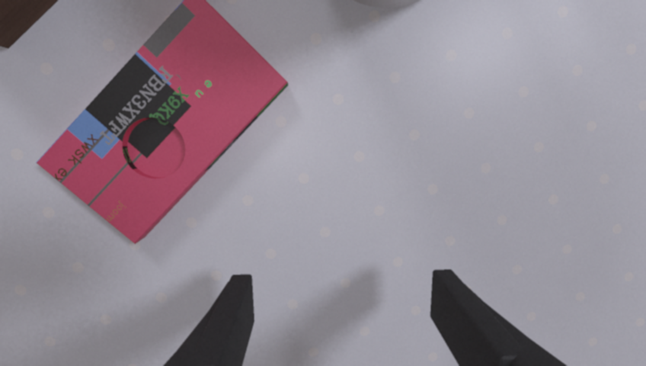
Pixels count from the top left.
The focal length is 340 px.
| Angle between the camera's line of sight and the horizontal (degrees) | 81 |
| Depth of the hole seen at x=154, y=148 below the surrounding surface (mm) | 4 |
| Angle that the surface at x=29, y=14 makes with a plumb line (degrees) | 0 |
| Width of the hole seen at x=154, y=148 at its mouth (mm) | 23 |
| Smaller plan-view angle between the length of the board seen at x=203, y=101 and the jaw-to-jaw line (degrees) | 45 |
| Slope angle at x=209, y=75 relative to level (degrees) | 0 |
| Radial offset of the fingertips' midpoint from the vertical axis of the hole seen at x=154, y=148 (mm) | 87 |
